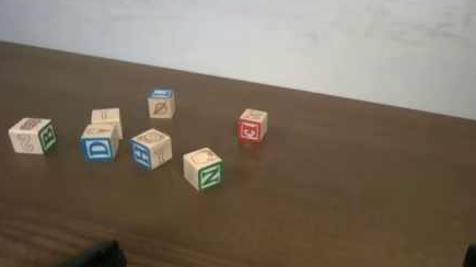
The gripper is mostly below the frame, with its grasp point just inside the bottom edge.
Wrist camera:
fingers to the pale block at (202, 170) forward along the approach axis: 238 millimetres
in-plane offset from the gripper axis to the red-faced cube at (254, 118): Left 50 millimetres and down 106 millimetres
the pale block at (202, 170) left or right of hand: Left
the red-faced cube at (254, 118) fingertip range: 370 millimetres
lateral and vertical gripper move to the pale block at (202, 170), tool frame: Left 91 millimetres and down 115 millimetres
